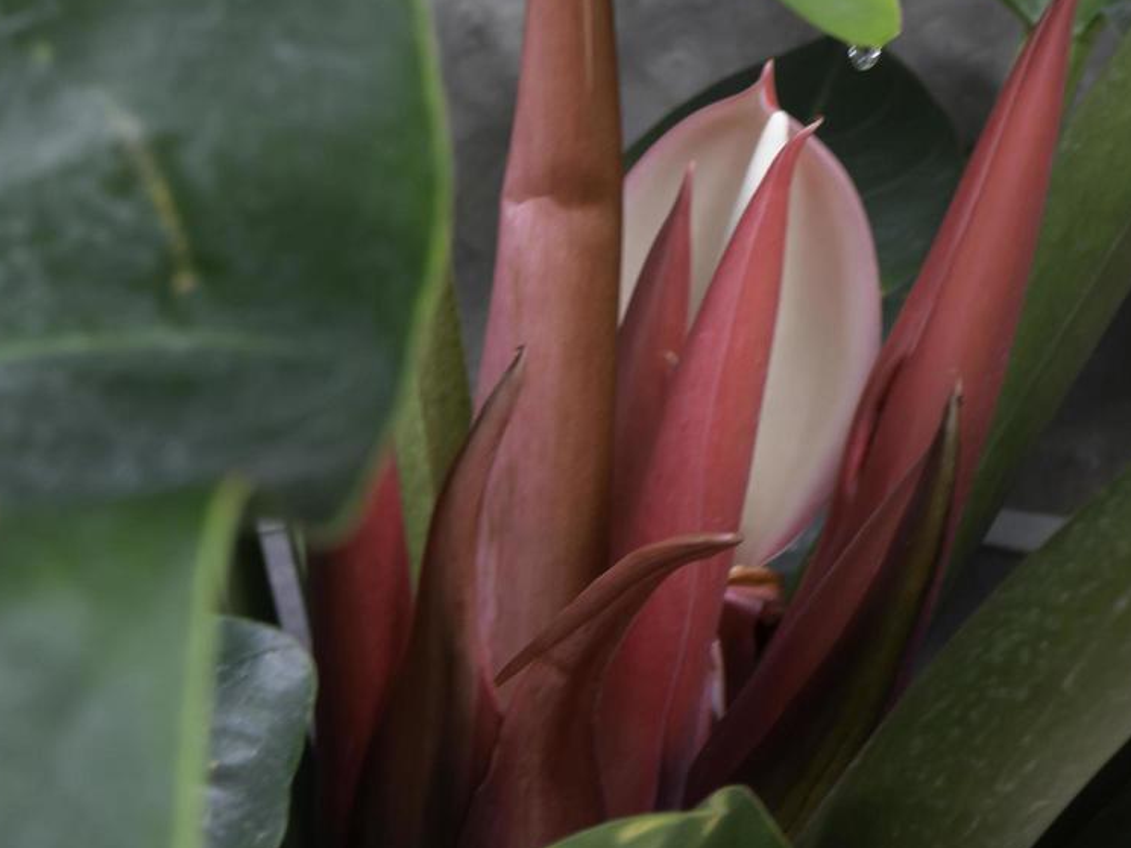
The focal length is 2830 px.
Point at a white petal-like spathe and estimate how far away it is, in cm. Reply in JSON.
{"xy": [806, 293], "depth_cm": 59.0}
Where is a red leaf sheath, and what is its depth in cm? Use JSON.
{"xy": [553, 175], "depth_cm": 52.1}
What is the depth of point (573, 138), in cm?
51.7
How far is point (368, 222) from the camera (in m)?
0.31
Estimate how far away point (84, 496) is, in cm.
30.5
